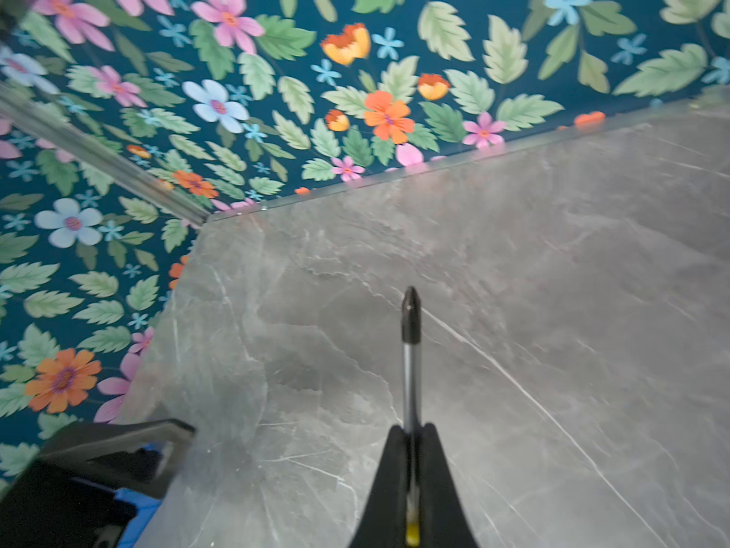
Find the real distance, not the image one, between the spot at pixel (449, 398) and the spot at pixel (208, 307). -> ~50.4 centimetres
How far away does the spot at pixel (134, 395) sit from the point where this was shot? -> ~64.8 centimetres
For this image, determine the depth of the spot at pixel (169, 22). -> ~40.7 centimetres
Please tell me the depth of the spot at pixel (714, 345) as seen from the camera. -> ~20.3 centimetres
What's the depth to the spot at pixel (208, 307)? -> ~63.7 centimetres
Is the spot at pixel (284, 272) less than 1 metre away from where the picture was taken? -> yes
